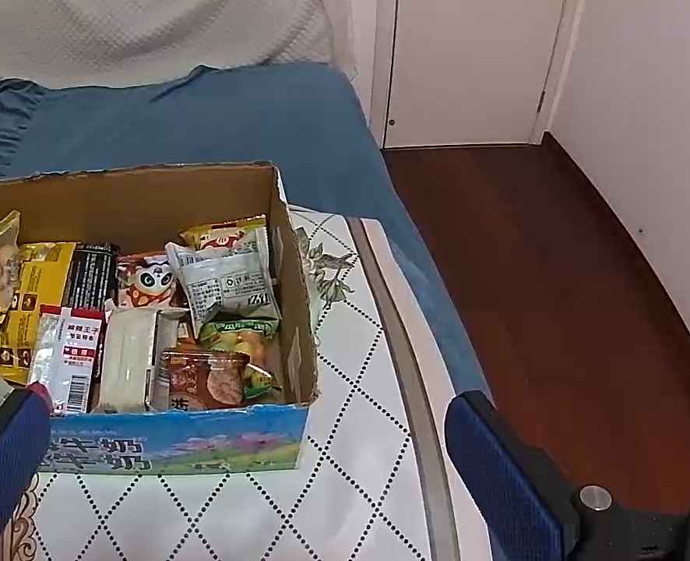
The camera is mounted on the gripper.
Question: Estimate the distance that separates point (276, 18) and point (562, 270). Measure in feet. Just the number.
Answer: 4.2

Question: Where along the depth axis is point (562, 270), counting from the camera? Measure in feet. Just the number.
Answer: 5.3

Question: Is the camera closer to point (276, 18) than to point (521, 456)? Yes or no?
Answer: no

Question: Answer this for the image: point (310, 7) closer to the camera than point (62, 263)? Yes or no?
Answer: no

